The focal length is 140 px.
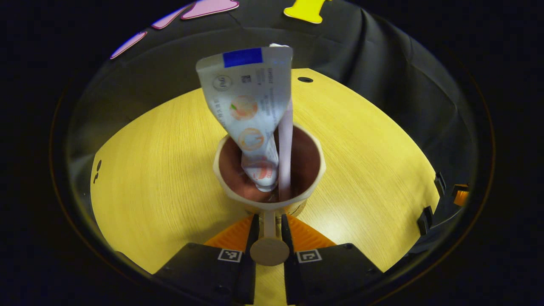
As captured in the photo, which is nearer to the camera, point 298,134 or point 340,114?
point 298,134

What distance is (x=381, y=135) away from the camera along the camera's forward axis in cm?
24.4

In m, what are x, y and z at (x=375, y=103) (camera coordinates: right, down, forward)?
(0.597, -0.347, 0.547)

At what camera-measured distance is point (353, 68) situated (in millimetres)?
467

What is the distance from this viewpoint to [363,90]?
531 millimetres

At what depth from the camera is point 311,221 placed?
15.6 cm

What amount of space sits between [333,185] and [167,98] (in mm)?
518

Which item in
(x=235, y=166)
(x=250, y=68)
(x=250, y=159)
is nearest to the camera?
(x=250, y=68)

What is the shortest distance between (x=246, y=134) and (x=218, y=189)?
0.139m

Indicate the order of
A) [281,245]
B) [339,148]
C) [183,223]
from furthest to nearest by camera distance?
[339,148] > [183,223] > [281,245]

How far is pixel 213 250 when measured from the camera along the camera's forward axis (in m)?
0.060

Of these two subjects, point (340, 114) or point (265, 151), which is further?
point (340, 114)

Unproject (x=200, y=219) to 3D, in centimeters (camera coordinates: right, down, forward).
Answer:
(-9.9, 10.1, 15.3)

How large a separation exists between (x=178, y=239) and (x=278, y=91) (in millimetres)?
236

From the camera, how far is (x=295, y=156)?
0.126 m

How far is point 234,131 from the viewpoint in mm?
77

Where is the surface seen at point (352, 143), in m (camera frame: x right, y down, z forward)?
(0.160, -0.029, 0.230)

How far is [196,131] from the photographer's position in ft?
0.809

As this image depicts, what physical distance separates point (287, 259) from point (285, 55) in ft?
0.415

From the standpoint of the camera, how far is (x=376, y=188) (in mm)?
176

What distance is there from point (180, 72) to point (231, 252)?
45.8 centimetres

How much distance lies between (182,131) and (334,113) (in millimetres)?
346

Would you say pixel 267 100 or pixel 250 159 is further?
pixel 250 159
